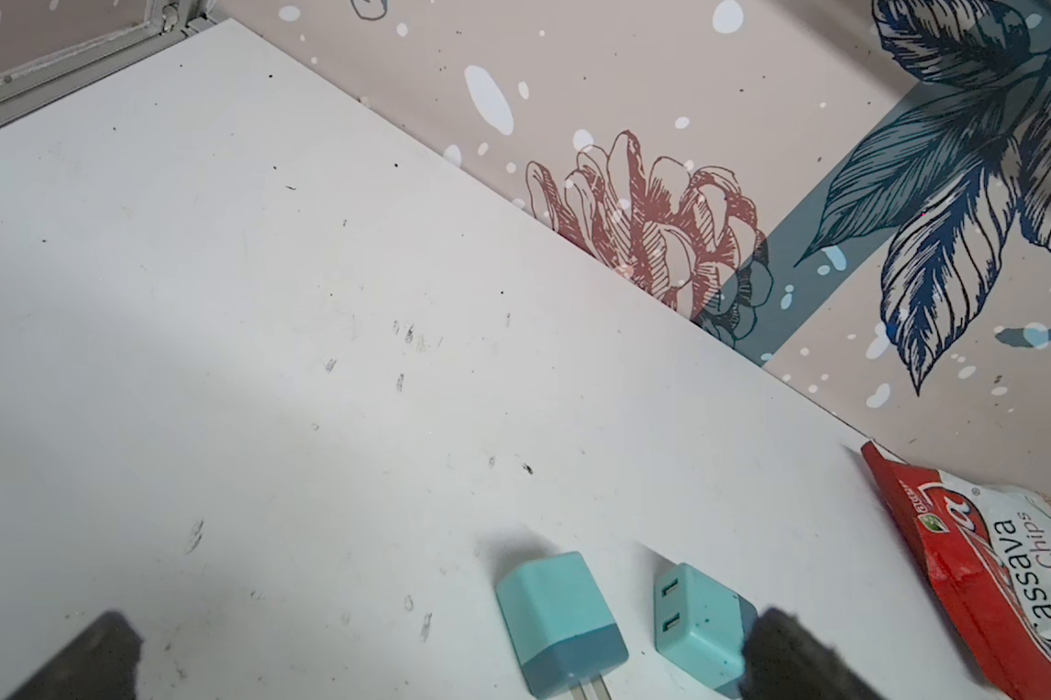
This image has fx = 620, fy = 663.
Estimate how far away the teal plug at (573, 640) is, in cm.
25.9
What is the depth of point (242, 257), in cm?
34.2
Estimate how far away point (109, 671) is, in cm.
8.8
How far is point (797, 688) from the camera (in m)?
0.08
